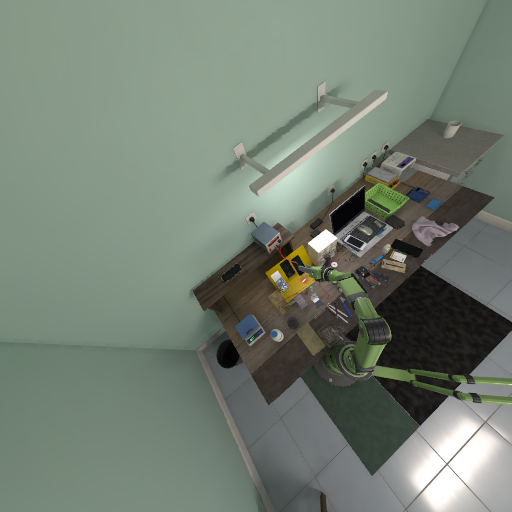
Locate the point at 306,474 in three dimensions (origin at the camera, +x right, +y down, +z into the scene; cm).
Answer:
(38.7, 167.3, 138.3)

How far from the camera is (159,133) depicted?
0.614m

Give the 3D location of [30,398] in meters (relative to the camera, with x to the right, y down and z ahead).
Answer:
(-0.881, 0.557, 0.706)

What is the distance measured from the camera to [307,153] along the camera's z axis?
0.701 metres

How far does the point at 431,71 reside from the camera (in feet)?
4.145

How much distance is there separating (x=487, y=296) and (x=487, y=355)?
504mm

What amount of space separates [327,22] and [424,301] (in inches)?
82.64

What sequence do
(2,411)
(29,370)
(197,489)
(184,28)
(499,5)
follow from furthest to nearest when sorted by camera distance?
(499,5), (197,489), (29,370), (2,411), (184,28)

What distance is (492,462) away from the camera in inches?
46.59

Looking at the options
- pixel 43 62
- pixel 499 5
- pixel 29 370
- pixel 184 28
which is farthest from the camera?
pixel 499 5

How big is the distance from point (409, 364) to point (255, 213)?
5.846 ft

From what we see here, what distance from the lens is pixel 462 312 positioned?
5.160 feet

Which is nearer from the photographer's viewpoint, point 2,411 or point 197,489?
point 2,411

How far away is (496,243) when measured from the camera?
68.71 inches

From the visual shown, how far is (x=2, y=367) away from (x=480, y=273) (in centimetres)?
321.9

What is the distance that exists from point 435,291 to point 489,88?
5.291 feet

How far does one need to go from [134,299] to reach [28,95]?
2.844ft

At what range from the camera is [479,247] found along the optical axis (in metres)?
1.769

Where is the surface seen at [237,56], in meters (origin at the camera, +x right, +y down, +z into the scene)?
(-0.062, -0.668, 0.605)

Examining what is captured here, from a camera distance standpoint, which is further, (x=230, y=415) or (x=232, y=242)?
(x=230, y=415)

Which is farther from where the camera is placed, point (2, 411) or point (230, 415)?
point (230, 415)

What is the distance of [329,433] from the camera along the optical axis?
1.453 meters

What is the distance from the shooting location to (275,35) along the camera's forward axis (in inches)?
24.74
